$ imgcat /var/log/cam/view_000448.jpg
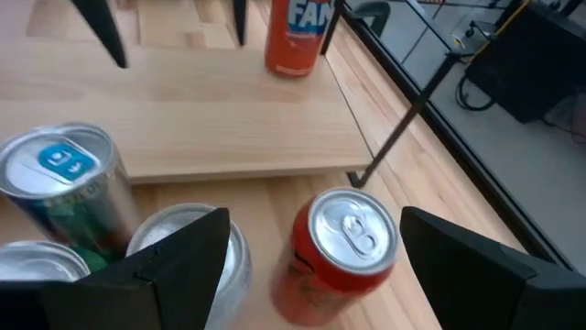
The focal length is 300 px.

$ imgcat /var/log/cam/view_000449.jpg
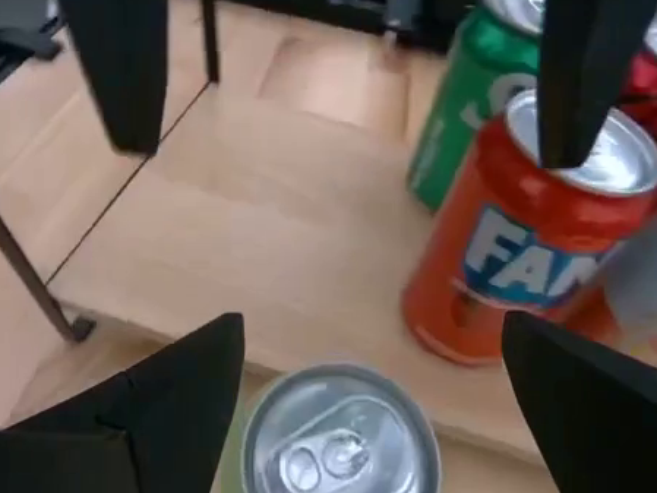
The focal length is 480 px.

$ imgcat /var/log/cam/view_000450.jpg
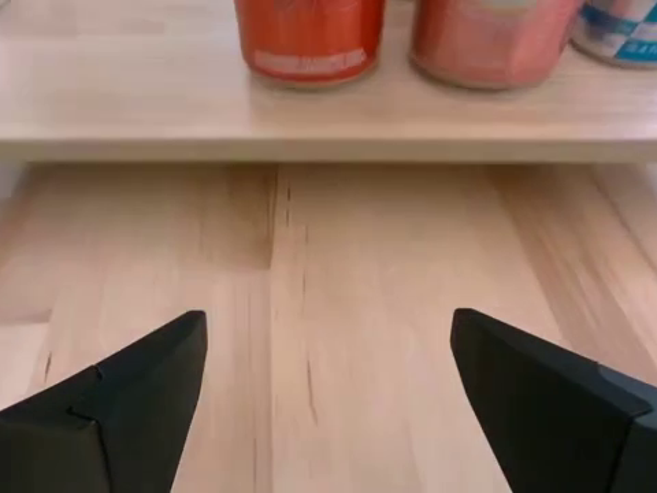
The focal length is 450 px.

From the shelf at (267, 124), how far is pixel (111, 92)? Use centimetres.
8.2 cm.
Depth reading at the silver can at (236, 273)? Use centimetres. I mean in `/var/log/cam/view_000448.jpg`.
14.2 cm.
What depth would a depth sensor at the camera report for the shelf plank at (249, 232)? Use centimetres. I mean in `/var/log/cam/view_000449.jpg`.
26.1 cm.
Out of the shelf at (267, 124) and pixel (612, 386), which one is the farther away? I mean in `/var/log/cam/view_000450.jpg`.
The shelf at (267, 124).
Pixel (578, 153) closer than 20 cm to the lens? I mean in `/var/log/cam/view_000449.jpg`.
Yep.
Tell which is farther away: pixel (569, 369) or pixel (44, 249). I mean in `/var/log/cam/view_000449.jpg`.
Pixel (44, 249).
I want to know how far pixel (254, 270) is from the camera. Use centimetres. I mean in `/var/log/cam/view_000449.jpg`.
24.6 cm.
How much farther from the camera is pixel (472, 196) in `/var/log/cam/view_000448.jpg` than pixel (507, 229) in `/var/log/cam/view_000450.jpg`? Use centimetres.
16.8 cm.
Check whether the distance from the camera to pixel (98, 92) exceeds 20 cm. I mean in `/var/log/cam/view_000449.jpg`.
Nope.
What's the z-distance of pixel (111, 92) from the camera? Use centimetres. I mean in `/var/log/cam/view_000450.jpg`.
20.2 cm.
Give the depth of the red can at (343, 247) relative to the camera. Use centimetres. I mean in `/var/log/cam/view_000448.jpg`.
15.8 cm.
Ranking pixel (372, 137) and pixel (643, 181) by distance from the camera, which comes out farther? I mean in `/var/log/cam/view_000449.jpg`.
Pixel (372, 137).
